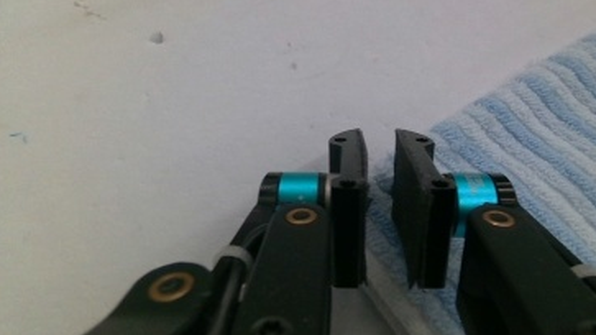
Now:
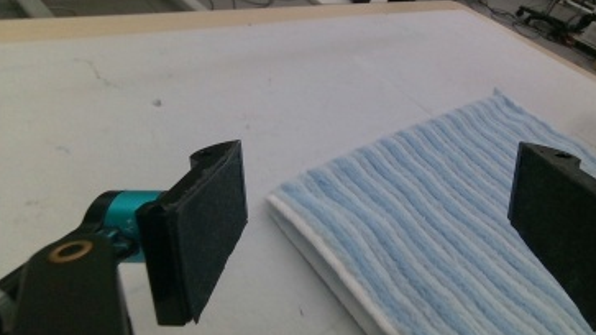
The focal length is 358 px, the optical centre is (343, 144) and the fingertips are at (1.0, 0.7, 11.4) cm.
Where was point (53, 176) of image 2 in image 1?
[2, 185]
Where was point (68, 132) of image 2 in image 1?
[29, 104]
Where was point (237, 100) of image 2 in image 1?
[278, 21]
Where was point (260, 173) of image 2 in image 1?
[314, 152]
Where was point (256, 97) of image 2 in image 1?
[309, 11]
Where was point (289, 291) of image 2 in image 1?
out of view
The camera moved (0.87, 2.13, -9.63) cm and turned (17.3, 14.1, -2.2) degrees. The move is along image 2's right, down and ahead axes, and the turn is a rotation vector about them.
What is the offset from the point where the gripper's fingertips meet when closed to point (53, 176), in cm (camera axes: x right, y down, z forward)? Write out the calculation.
Same point in image 1: (2, 185)
Lens distortion: small
Without the rotation = (2, 185) rotated by (-17.3, -14.1, 2.2) degrees = (-284, 320)
Shift in x = -284 − 53 = -337 px
Pixels from centre = -284 − 343 = -627 px
Depth = (focal length × move right − pixels from centre × move ahead) / shift = (358 × 0.87 − (-627) × (-9.63)) / (-337) = (311.46 − 6038.01) / (-337) = -5726.55 / (-337) = 17.0 cm
Right of the camera ≈ -14.0 cm
Down from the camera ≈ 1.5 cm
From the fingertips = (right, down, depth) − fingertips = (-14.0, 1.5, 17.0) − (1.0, 0.7, 11.4) = (-15.0, 0.8, 5.6) cm
Between the fingers? no
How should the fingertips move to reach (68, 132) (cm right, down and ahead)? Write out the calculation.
Same point in image 1: (29, 104)
Lens distortion: small
Without the rotation = (29, 104) rotated by (-17.3, -14.1, 2.2) degrees = (-178, 200)
Shift in x = -178 − 68 = -246 px
Pixels from centre = -178 − 343 = -521 px
Depth = (focal length × move right − pixels from centre × move ahead) / shift = (358 × 0.87 − (-521) × (-9.63)) / (-246) = (311.46 − 5017.23) / (-246) = -4705.77 / (-246) = 19.1 cm
Right of the camera ≈ -14.9 cm
Down from the camera ≈ -0.7 cm
From the fingertips = (right, down, depth) − fingertips = (-14.9, -0.7, 19.1) − (1.0, 0.7, 11.4) = (-15.9, -1.4, 7.7) cm
Between the fingers? no
